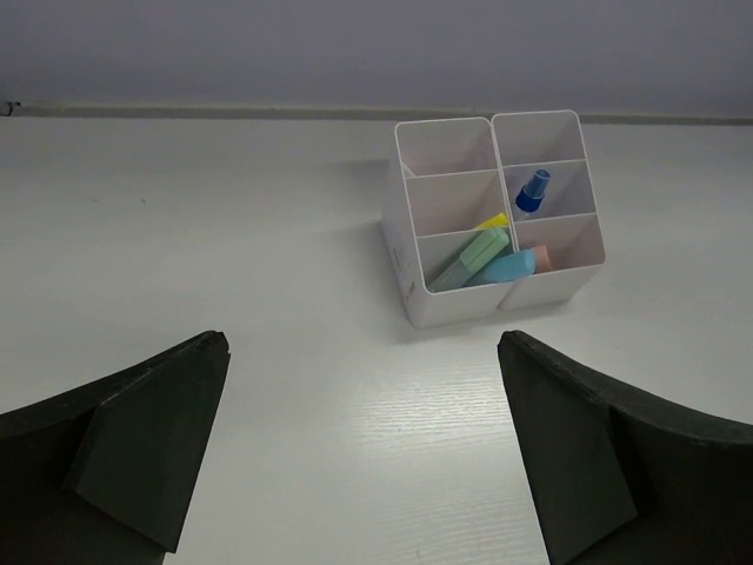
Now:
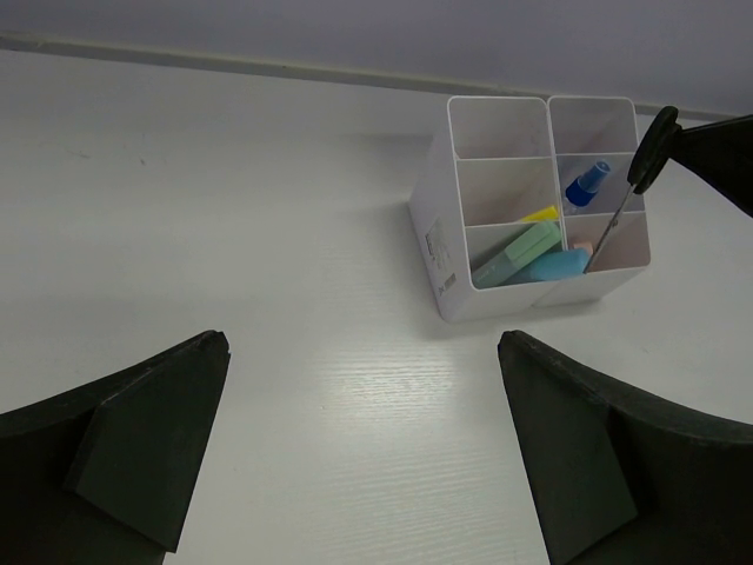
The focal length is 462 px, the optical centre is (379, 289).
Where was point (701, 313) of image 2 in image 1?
[676, 308]
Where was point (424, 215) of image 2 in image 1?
[390, 232]
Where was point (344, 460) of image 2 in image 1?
[316, 457]
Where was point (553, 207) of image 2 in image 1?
[502, 214]
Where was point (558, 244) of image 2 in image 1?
[507, 247]
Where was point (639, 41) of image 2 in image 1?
[598, 56]
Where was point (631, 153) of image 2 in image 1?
[583, 160]
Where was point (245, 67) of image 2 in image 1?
[234, 114]
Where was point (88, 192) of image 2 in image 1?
[95, 232]
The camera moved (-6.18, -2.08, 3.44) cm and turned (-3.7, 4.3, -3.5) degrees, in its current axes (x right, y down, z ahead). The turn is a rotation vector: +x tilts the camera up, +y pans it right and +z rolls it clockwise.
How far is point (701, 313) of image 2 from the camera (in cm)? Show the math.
Same point in image 1: (676, 308)
Lens distortion: small
With the camera's turn undone = (676, 308) rotated by (3.7, -4.3, 3.5) degrees = (628, 294)
Shift in x = 628 - 701 = -73 px
Pixels from centre = 628 - 379 = 249 px
Depth = (focal length × move right - pixels from centre × move ahead) / shift = (462 × (-6.18) - 249 × 3.44) / (-73) = (-2855.16 - 856.56) / (-73) = -3711.72 / (-73) = 50.8 cm
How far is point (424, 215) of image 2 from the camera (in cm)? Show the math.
Same point in image 1: (390, 232)
Lens distortion: small
With the camera's turn undone = (390, 232) rotated by (3.7, -4.3, 3.5) degrees = (360, 201)
Shift in x = 360 - 424 = -64 px
Pixels from centre = 360 - 379 = -19 px
Depth = (focal length × move right - pixels from centre × move ahead) / shift = (462 × (-6.18) - (-19) × 3.44) / (-64) = (-2855.16 - (-65.36)) / (-64) = -2789.8 / (-64) = 43.6 cm
